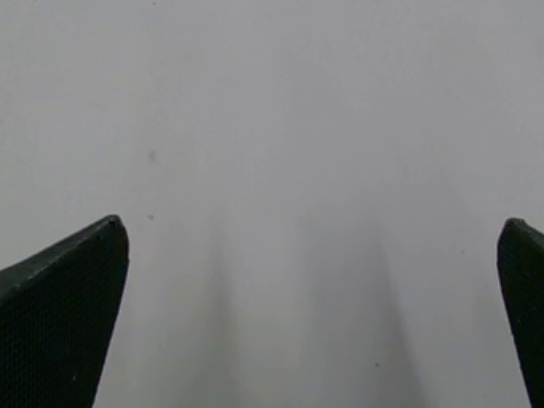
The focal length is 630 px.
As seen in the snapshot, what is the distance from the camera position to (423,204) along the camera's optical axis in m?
0.251

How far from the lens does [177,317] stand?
0.237m

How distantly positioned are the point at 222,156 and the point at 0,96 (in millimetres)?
110

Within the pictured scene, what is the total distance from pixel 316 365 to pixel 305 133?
100 mm

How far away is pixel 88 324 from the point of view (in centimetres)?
13.2

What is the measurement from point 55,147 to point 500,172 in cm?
19.1

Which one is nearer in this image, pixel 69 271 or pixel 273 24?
pixel 69 271

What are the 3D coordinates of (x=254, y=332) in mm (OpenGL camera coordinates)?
(-6, -46, -232)

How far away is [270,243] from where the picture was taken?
0.815 feet

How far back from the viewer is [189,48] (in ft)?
0.980

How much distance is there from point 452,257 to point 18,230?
17.3cm

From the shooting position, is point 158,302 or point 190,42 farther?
point 190,42

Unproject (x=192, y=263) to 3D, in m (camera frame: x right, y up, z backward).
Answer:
(-0.030, -0.023, -0.247)

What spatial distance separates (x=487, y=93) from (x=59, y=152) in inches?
7.53

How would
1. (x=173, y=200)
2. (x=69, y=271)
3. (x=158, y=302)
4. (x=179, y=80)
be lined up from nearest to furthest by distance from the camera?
(x=69, y=271), (x=158, y=302), (x=173, y=200), (x=179, y=80)

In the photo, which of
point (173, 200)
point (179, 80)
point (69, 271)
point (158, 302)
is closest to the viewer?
point (69, 271)

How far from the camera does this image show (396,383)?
0.220m

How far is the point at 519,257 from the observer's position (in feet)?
0.443

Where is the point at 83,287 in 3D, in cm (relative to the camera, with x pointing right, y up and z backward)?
(-3.7, -1.6, -12.9)

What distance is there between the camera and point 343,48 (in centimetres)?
29.3

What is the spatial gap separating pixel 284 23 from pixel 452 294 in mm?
154

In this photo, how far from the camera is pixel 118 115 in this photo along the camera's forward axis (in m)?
0.282
